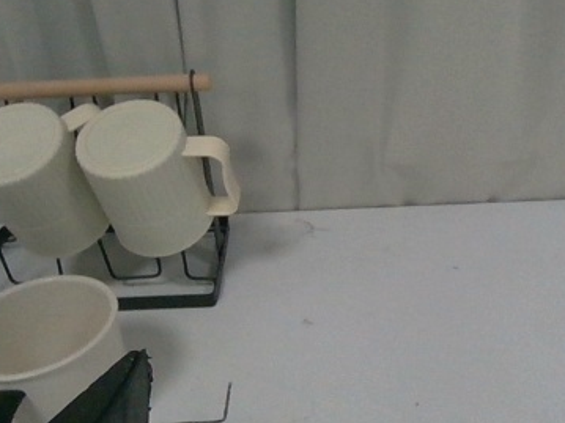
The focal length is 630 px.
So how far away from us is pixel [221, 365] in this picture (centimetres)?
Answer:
About 46.8 cm from the camera.
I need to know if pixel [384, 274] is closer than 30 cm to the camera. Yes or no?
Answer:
no
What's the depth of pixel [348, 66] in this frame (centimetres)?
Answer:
I'd estimate 54.3 cm.
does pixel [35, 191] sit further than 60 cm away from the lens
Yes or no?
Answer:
no
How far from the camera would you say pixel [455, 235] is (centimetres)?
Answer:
Looks like 60.0 cm.
